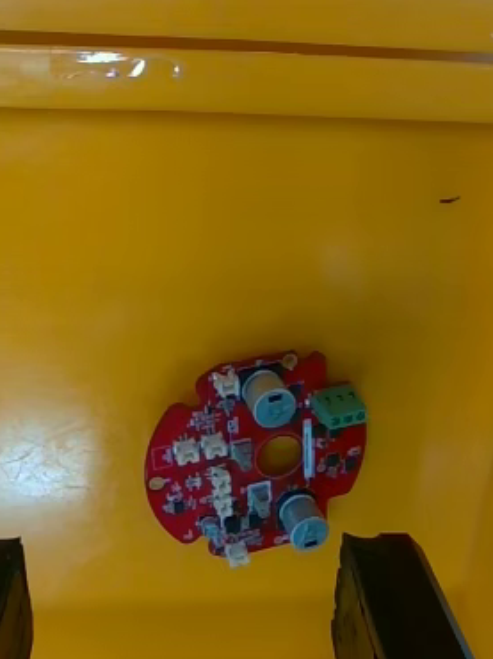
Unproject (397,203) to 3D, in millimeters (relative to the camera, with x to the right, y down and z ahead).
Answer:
(54, -45, 253)

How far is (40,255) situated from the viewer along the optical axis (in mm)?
240

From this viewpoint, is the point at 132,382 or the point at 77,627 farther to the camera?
the point at 77,627

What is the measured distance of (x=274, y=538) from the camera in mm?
299

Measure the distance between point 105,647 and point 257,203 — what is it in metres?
0.215

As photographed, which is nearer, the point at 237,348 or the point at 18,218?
the point at 18,218

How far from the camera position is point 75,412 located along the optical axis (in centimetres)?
27.2

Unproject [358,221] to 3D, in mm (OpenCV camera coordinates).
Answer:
(40, -39, 254)

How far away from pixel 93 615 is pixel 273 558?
0.271 ft

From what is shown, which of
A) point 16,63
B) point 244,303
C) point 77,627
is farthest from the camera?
point 77,627

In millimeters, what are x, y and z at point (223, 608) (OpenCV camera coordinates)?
(-11, 122, 330)

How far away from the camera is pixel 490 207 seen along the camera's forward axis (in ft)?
0.852

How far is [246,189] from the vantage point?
24.1cm

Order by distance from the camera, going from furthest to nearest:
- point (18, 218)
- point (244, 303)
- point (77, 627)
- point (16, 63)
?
point (77, 627)
point (244, 303)
point (18, 218)
point (16, 63)

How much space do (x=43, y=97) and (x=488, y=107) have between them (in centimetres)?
11.8

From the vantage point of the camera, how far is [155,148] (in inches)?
9.03

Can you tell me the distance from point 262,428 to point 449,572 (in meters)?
0.131

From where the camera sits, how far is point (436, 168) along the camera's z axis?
24.9cm

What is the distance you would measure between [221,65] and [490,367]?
0.178 metres

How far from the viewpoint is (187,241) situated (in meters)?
0.247

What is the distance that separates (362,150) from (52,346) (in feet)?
0.434

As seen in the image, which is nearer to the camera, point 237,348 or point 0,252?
point 0,252

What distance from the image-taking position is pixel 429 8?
6.48 inches
